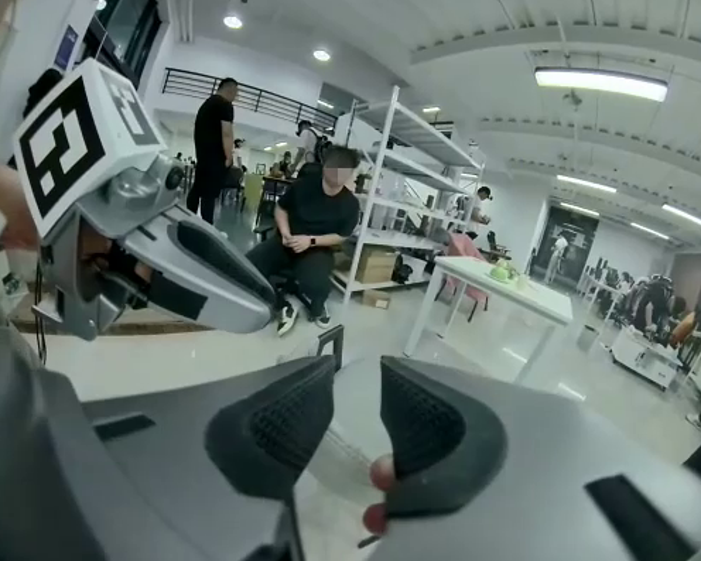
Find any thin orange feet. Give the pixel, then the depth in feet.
can't see any thin orange feet

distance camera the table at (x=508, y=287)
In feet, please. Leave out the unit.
3.1

